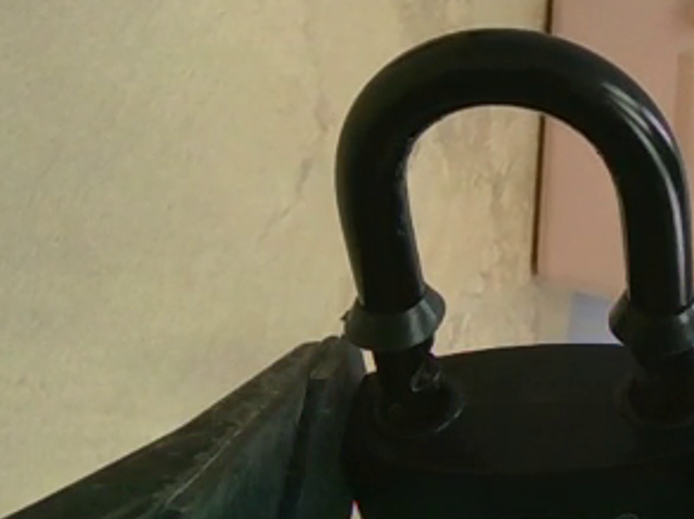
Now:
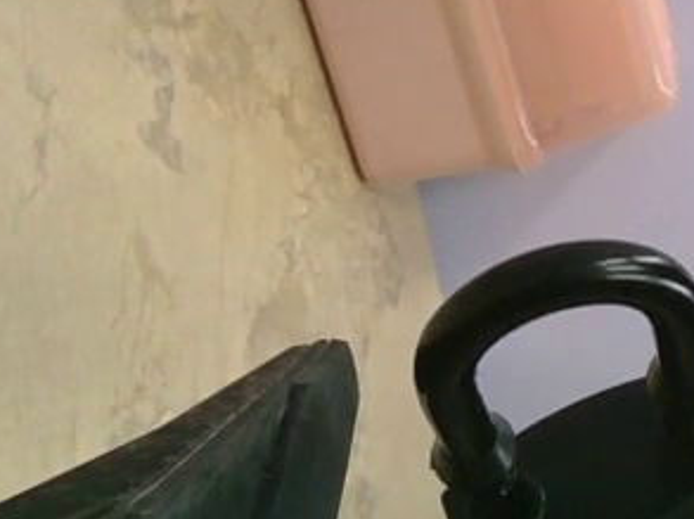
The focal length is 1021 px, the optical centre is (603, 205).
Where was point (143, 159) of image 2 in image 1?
hidden
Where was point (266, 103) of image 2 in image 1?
[485, 177]
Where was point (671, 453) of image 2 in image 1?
moved
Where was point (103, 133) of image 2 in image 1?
hidden
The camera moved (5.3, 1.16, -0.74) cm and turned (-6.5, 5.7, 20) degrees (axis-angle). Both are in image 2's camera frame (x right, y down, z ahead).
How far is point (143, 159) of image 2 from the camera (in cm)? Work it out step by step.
Same point in image 1: hidden, so can't triangulate
Estimated depth ≈ 42.1 cm
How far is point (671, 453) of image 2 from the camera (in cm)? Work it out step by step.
Same point in image 1: it moved, so can't triangulate
Estimated depth ≈ 16.7 cm
